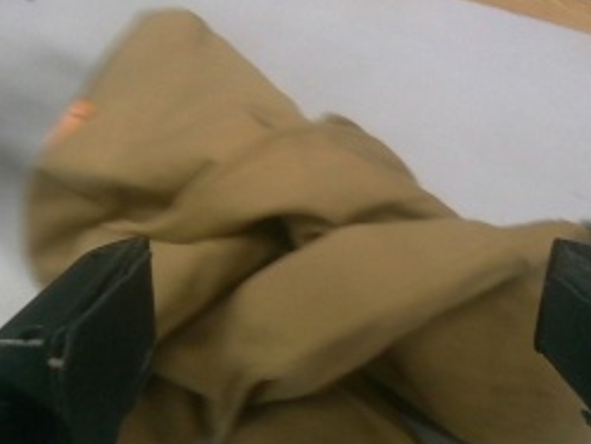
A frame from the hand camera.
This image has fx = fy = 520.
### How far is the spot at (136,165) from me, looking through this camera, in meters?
approximately 0.150 meters

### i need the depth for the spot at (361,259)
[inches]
approximately 4.4 inches

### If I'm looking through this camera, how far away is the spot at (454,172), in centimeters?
approximately 26.2 centimeters

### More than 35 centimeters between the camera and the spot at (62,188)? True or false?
false

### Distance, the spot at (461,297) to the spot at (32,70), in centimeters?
approximately 34.5 centimeters

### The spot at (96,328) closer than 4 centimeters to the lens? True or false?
false

